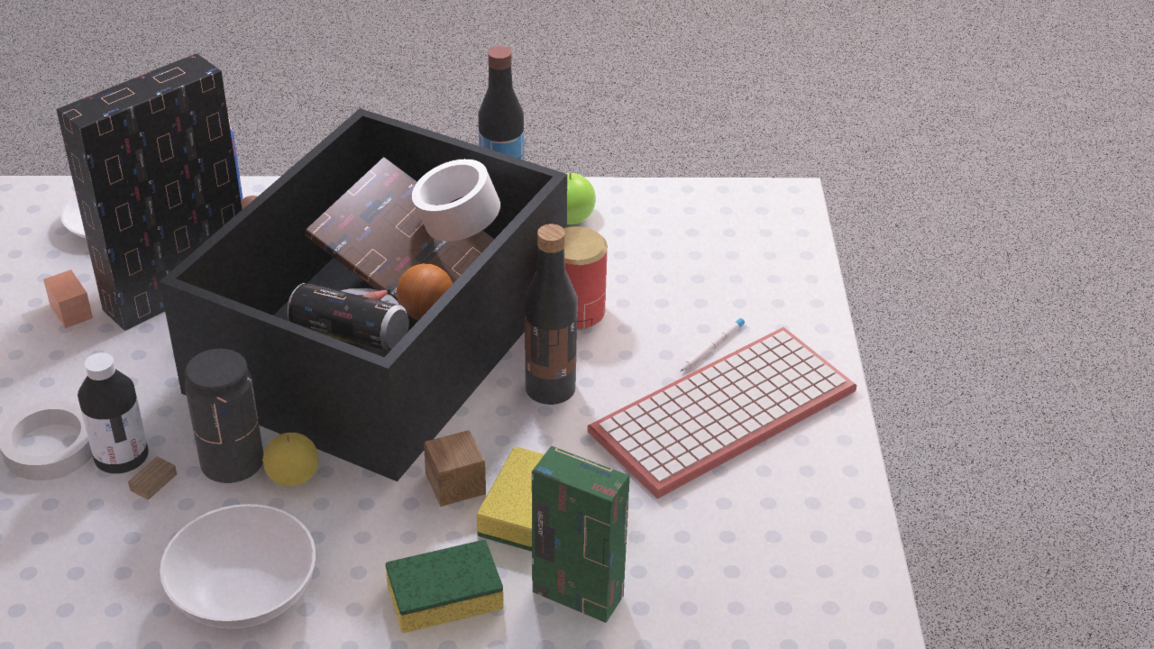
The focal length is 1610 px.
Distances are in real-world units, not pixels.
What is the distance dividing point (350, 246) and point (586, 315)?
29.9cm

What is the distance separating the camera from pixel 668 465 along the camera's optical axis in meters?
1.793

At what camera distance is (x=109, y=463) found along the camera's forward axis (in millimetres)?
1784

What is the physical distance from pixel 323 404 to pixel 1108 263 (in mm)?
2035

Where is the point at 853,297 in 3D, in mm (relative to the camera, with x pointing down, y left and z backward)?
(-54, -545, -3179)

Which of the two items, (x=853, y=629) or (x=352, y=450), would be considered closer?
(x=853, y=629)

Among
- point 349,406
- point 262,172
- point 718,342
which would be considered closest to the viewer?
point 349,406

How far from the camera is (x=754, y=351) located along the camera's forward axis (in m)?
1.943

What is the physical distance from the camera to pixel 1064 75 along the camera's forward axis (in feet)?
12.532

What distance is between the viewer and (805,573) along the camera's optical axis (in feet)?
5.573

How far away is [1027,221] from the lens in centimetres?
337.7

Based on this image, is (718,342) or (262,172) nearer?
(718,342)

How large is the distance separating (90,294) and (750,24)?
231.7 centimetres

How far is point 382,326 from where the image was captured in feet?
5.753

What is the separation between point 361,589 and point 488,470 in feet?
0.703

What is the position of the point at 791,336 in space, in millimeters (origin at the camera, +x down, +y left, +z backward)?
(15, -262, -1967)

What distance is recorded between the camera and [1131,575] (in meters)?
2.643

